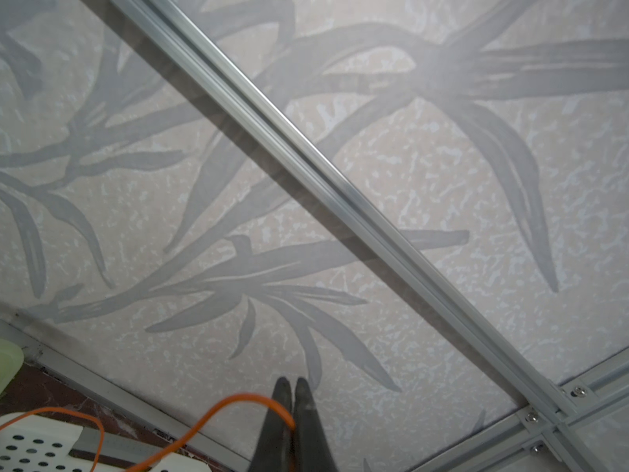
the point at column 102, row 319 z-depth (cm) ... 31.8
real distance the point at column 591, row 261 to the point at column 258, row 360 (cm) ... 41.4
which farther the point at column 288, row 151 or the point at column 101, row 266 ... point at column 101, row 266
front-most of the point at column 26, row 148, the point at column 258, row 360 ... point at column 26, row 148
